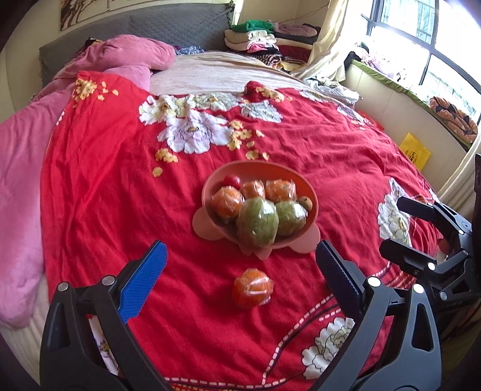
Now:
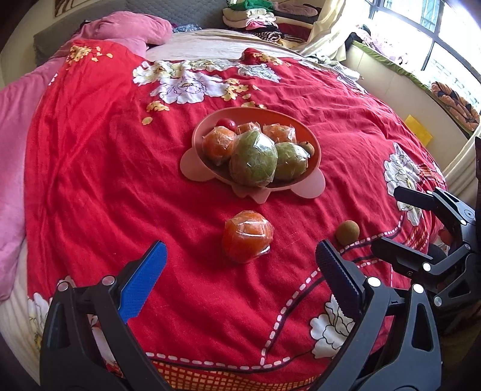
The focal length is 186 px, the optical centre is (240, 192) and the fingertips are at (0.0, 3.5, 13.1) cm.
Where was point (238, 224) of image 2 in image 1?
[245, 286]
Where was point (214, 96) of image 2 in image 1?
[220, 144]
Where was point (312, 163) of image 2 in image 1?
[309, 219]
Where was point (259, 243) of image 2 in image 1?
[262, 296]
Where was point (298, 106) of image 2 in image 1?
[299, 152]
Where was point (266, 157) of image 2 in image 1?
[269, 225]
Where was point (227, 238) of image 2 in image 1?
[236, 293]
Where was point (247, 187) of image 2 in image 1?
[252, 247]
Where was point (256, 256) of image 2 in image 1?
[259, 304]
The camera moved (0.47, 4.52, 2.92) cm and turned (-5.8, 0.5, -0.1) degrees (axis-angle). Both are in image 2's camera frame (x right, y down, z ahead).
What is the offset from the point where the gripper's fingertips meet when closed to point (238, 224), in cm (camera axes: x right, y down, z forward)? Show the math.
Match in image 1: (245, 286)
Lens distortion: too large to triangulate
Depth by eye ~ 13.4 cm
Right of the camera = (x - centre x) * depth / focal length = (238 - 240) * 13.4 / 186 = -0.1 cm
Down from the camera = (y - centre y) * depth / focal length = (224 - 192) * 13.4 / 186 = 2.3 cm
Offset = (right, down, depth) - fingertips = (-0.1, 2.3, 13.4) - (0.0, 3.5, 13.1) = (-0.1, -1.2, 0.3) cm
Between the fingers? maybe
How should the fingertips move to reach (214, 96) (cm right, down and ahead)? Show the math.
Match in image 1: (220, 144)
Lens distortion: too large to triangulate
Depth by eye ~ 28.3 cm
Right of the camera ~ -4.3 cm
Down from the camera ~ -16.3 cm
Offset = (right, down, depth) - fingertips = (-4.3, -16.3, 28.3) - (0.0, 3.5, 13.1) = (-4.3, -19.8, 15.2) cm
Between the fingers? no
